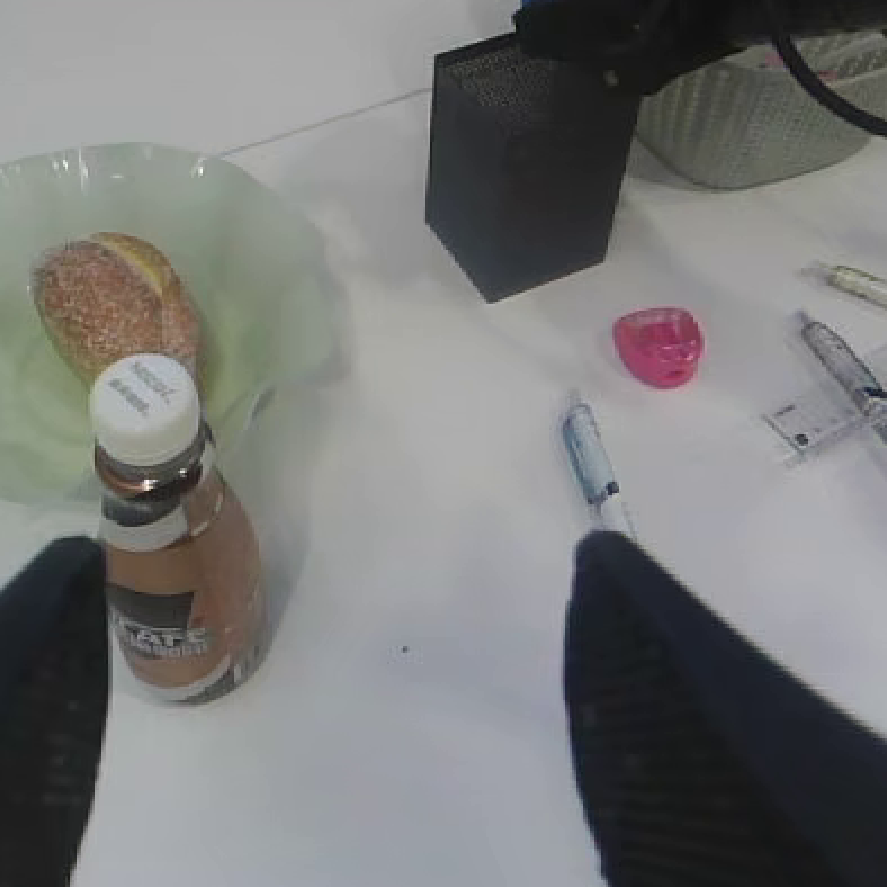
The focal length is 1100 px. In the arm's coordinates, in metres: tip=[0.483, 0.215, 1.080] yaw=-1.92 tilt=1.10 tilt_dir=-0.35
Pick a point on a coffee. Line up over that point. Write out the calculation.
Coffee: at (174, 534)
Going straight down, the gripper lands: below the image
Offset right in the image ≈ -0.049 m
Offset up in the image ≈ 0.130 m
Image right, in the arm's axes = (cos(yaw), sin(yaw)) = (cos(-1.92), sin(-1.92)) = (-0.342, -0.940)
Image up, in the arm's axes = (-sin(yaw), cos(yaw)) = (0.940, -0.342)
Move = offset right * image right + offset up * image up = -0.049 * (-0.342, -0.940) + 0.130 * (0.940, -0.342) = (0.139, 0.002) m
Goal = tip + move = (0.483, 0.215) + (0.139, 0.002) = (0.622, 0.217) m
Distance to move = sqrt(0.139^2 + 0.002^2) = 0.139 m
Lined up already (within 0.02 m)? 0.139 >= 0.02, so no
